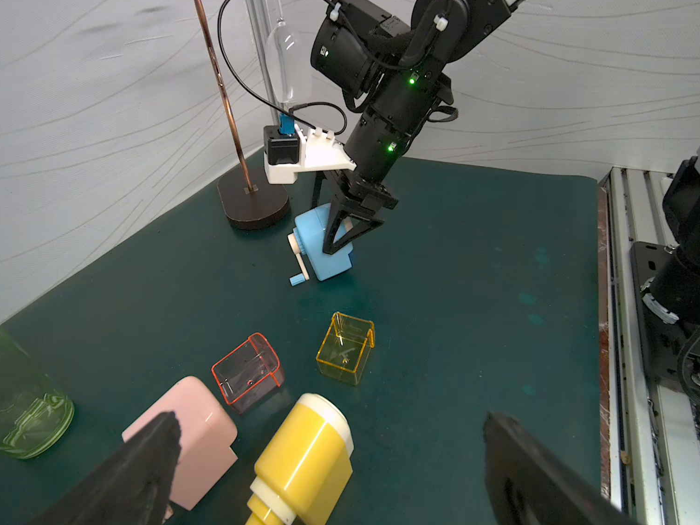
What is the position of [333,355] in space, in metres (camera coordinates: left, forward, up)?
(0.020, 0.346, -0.096)

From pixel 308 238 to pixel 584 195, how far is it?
44.9 cm

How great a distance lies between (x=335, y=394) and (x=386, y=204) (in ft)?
0.635

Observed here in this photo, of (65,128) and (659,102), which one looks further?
(659,102)

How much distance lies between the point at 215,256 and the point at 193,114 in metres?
0.326

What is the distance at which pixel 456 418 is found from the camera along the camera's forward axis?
0.958 feet

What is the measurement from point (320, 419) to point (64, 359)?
0.371m

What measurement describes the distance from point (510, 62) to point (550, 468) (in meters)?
0.637

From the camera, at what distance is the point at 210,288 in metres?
0.440

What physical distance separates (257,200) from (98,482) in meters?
0.540

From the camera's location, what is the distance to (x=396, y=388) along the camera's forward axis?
1.038 ft

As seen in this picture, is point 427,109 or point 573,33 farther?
point 573,33

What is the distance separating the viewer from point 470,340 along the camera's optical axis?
348 millimetres

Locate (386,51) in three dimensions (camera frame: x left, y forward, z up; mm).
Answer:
(-33, 279, 177)

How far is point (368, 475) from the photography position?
265mm

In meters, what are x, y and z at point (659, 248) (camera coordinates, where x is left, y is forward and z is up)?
(-0.383, 0.407, 0.017)

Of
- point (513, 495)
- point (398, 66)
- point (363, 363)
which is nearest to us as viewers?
point (513, 495)

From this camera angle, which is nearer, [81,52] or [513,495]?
[513,495]

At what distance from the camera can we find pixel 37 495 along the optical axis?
270 millimetres

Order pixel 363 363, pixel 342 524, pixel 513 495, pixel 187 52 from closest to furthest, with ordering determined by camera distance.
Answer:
pixel 513 495, pixel 342 524, pixel 363 363, pixel 187 52

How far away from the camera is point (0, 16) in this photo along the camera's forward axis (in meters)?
0.363

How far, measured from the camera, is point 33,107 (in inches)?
16.16

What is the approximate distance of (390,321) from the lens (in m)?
0.372
